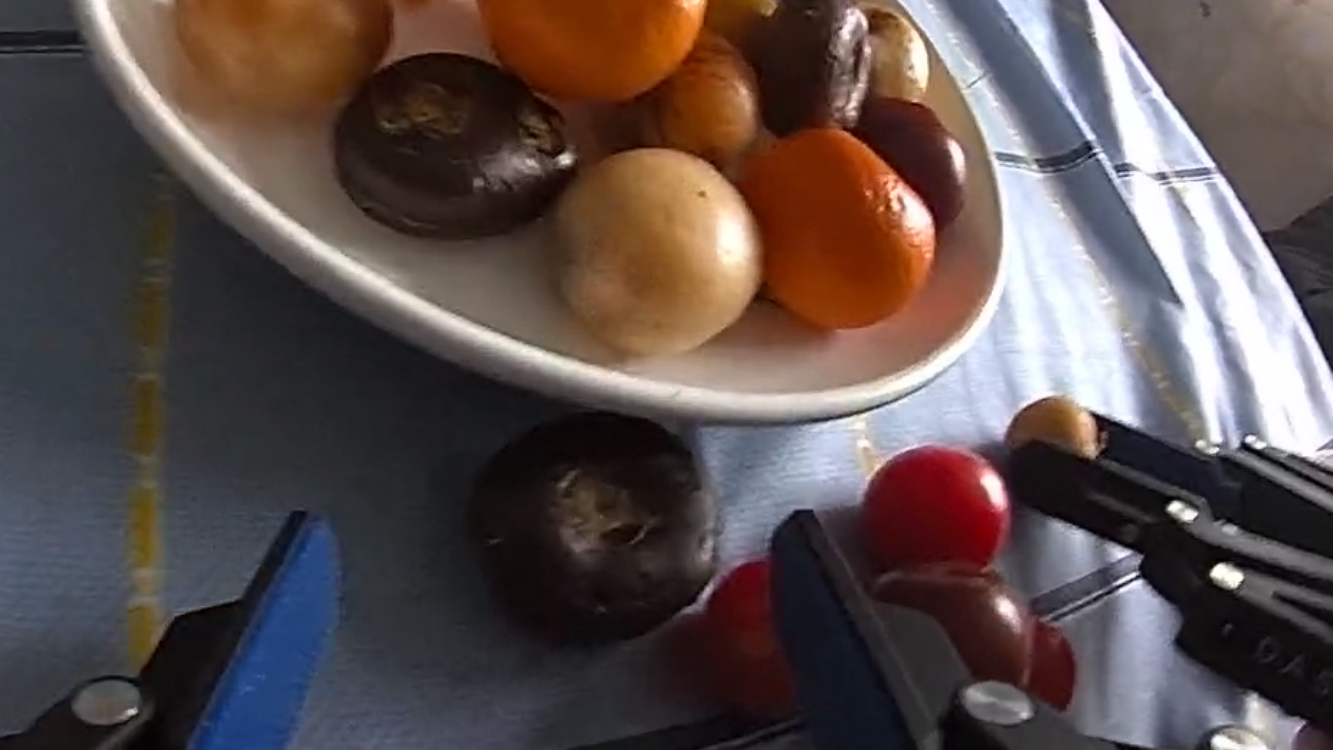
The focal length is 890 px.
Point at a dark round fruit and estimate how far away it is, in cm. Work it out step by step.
Position in the image: (592, 526)
Edge pixels: (557, 420), (633, 637)
Size in the image = √((633 − 557)² + (637 − 420)²) = 230 px
Real size ≈ 3.9 cm
Distance = focal length × real size ÷ size in the image = 890 × 3.9 ÷ 230 = 15.1 cm
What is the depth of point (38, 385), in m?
0.139
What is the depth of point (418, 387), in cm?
16.8
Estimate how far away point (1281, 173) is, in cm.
106.8
